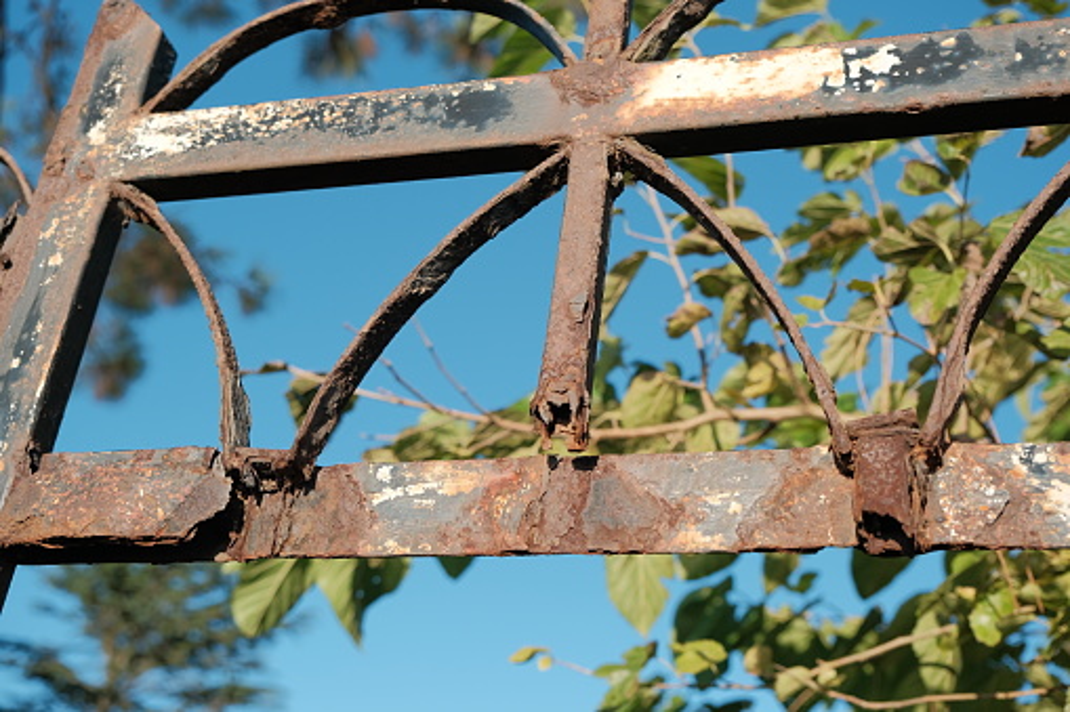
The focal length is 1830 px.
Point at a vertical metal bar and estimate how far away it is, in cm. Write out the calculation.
Location: (577, 299)
Opposite edges: (568, 448), (595, 139)
Size in pixels = √((595 − 568)² + (448 − 139)²) = 310 px
True size ≈ 10.4 cm
Depth = focal length × true size / size in pixels = 1830 × 10.4 / 310 = 61.4 cm
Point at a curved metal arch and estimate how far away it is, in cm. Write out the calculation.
Location: (749, 269)
Opposite edges: (631, 139), (850, 458)
Size in pixels = √((850 − 631)² + (458 − 139)²) = 387 px
True size ≈ 13.4 cm
Depth = focal length × true size / size in pixels = 1830 × 13.4 / 387 = 63.4 cm
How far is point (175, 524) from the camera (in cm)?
61.5
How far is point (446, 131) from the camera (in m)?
0.681
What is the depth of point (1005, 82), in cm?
62.7
